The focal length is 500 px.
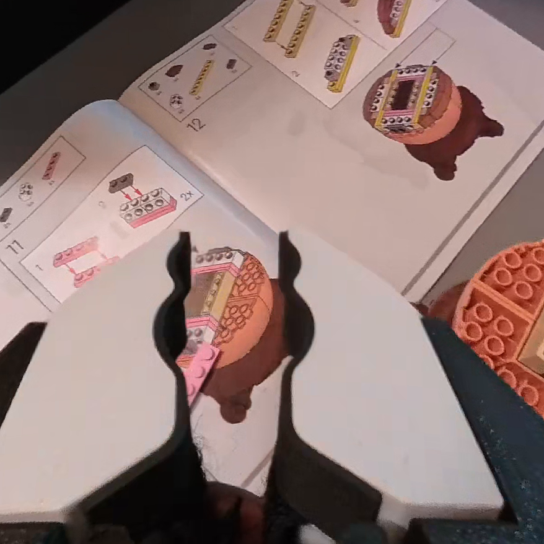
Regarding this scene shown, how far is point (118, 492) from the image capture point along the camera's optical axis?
2.54 inches

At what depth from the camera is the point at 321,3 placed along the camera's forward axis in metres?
0.29

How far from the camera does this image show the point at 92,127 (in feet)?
0.75

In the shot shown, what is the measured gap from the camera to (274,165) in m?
0.25

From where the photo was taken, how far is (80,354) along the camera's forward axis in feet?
0.28

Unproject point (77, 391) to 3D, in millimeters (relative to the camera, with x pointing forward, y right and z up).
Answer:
(78, -32, -19)

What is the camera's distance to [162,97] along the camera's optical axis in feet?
0.82

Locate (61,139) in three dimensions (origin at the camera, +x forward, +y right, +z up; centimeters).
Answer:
(22.5, -10.0, 6.2)

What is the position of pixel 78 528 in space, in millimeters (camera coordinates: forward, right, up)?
(61, -25, -32)

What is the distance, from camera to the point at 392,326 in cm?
9.4

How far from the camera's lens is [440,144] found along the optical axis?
266mm

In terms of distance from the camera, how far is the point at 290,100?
10.35 inches
